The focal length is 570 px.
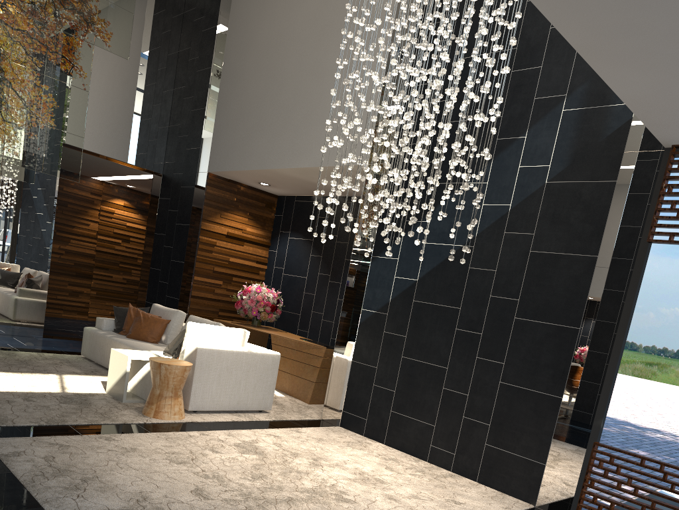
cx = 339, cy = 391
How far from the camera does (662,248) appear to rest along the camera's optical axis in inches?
160

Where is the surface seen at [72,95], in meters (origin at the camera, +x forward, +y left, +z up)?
(7.22, 3.37, 3.75)

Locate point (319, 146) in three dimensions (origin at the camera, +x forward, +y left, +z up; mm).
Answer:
(6586, 225, 2831)

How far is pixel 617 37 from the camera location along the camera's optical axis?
2.72m

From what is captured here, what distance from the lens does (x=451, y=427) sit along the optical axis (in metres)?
5.26

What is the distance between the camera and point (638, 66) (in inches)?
116

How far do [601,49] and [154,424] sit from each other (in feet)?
13.6

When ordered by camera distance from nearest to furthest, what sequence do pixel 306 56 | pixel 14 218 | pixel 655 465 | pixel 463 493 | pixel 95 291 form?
pixel 655 465 < pixel 463 493 < pixel 306 56 < pixel 14 218 < pixel 95 291

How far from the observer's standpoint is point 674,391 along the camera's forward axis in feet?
13.1

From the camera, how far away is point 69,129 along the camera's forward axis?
7.29 meters

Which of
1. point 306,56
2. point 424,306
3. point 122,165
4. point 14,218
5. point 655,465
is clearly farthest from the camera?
point 122,165

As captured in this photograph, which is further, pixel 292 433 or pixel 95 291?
pixel 95 291

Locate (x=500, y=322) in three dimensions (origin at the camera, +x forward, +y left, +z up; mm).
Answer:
(4932, -1393, 604)

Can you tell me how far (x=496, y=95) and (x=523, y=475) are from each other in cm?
330

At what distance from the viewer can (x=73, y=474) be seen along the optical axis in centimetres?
352

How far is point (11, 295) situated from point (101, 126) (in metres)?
2.79

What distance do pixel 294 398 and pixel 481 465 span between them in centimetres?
309

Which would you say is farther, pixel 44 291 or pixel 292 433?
pixel 44 291

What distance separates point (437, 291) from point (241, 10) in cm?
532

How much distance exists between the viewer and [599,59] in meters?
2.96

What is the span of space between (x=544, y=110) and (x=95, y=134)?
21.5 ft

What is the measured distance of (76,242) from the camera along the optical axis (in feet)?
37.0

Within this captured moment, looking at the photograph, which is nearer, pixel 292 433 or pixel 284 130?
pixel 292 433
